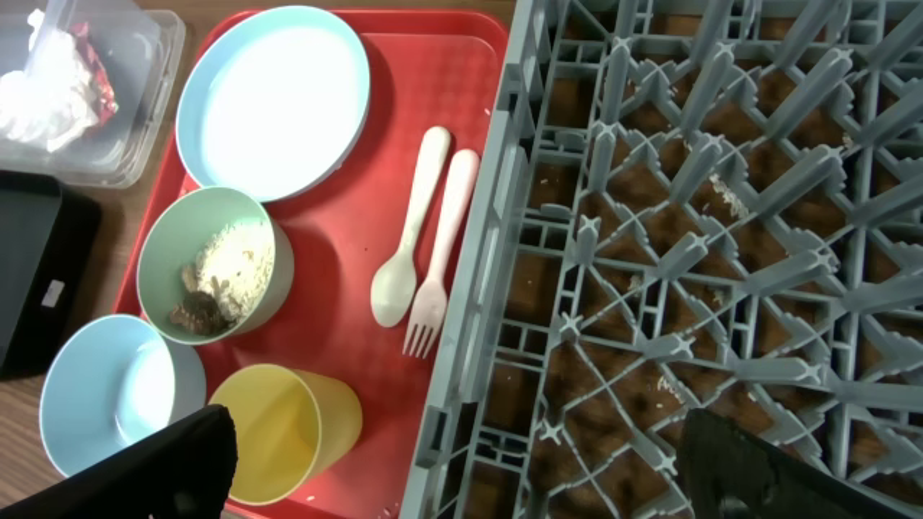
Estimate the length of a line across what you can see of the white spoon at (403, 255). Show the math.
True size ≈ 15.8 cm
Opposite edges: (380, 325), (446, 129)
Size in the image = sqrt((446 - 380)^2 + (325 - 129)^2) = 207 px
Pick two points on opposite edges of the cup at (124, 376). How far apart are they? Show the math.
True size ≈ 12.0 cm
Opposite edges: (39, 421), (184, 345)
Size in the image = sqrt((184 - 39)^2 + (421 - 345)^2) = 164 px
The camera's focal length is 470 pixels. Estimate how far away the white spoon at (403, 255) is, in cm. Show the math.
Depth = focal length * true size / size in the image = 470 * 15.8 / 207 = 35.9 cm
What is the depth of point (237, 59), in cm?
43.3
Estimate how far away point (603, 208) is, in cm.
32.0
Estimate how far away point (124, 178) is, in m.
0.438
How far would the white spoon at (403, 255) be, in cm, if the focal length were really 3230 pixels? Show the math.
Depth = focal length * true size / size in the image = 3230 * 15.8 / 207 = 246.5 cm
